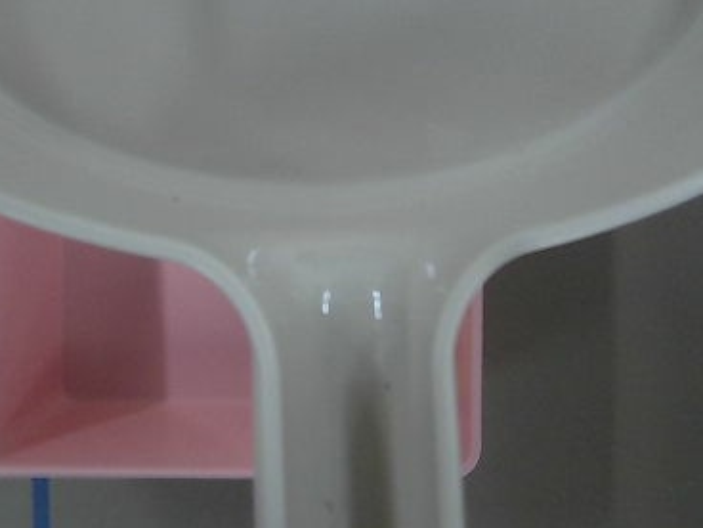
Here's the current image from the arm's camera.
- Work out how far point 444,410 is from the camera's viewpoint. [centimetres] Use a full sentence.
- In camera coordinates, point 444,410 has a depth of 13.2 cm.
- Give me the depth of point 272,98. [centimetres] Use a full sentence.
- Point 272,98 is at a depth of 17.9 cm.
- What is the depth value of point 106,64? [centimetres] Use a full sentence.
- From the viewpoint of this photo, point 106,64 is 17.6 cm away.
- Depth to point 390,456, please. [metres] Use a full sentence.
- The z-distance from the camera to point 390,456 is 0.131 m.
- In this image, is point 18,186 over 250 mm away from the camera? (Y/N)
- N.
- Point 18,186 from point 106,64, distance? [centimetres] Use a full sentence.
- distance from point 18,186 to point 106,64 is roughly 4.7 cm
